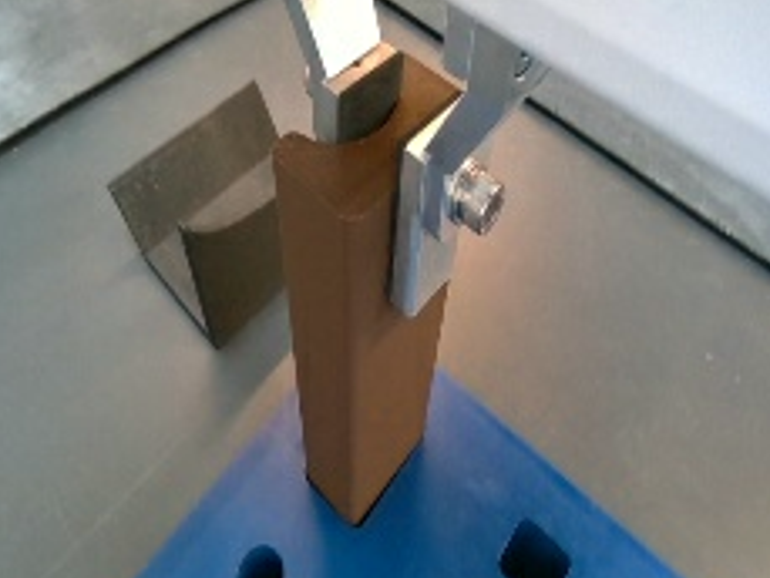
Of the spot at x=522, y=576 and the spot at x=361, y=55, the spot at x=522, y=576 is lower.
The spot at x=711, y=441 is 0 mm above the work surface.
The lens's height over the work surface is 258 mm.
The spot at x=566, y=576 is 48 mm above the work surface.
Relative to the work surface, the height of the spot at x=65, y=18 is 40 mm.
